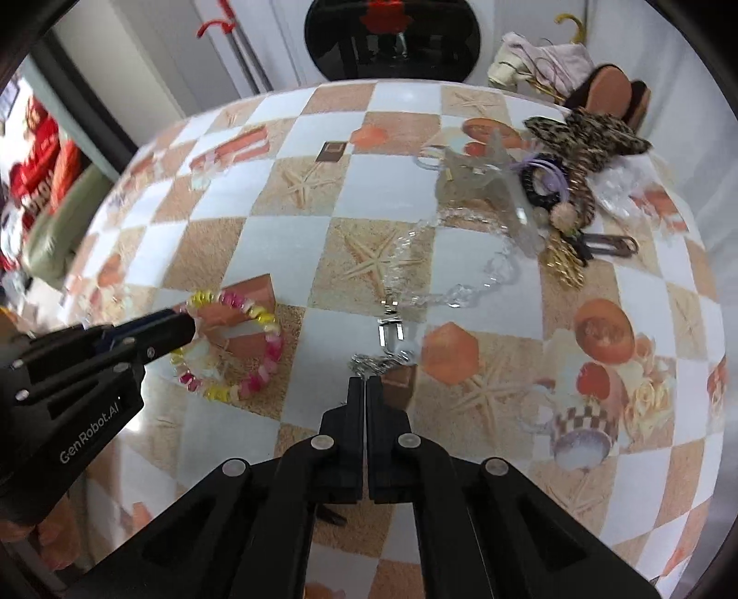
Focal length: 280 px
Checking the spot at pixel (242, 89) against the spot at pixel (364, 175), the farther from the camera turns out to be the spot at pixel (242, 89).
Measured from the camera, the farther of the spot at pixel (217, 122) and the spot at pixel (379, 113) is the spot at pixel (217, 122).
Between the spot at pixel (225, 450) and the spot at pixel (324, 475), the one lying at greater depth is the spot at pixel (225, 450).
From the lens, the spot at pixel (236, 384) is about 5.8 inches away.
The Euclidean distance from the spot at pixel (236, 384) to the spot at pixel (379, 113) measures 9.5 inches.
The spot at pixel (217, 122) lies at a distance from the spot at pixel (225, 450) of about 13.5 inches.
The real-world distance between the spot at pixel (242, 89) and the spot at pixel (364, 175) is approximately 38.2 inches.
